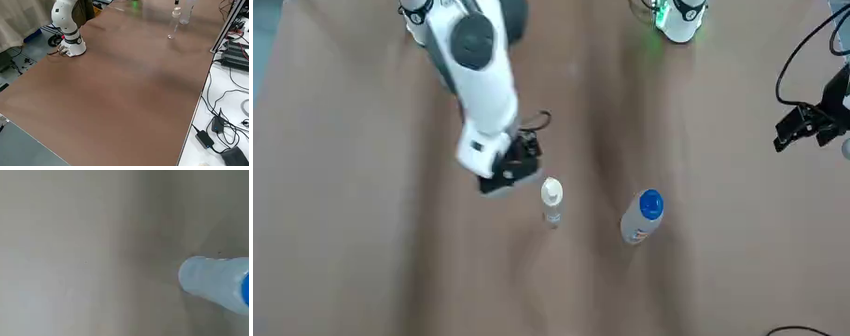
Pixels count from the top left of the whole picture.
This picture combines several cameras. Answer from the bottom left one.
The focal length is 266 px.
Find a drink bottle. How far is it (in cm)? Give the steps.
Position in the image: (231, 285)
Opposite edges: (239, 313), (241, 257)
Size in pixels = √((241 - 239)² + (313 - 257)²) = 56 px
Physical size ≈ 8.6 cm
Depth = focal length · physical size / size in pixels = 266 · 8.6 / 56 = 40.9 cm
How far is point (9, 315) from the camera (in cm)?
60.3
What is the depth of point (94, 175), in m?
0.583
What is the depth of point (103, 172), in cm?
58.2
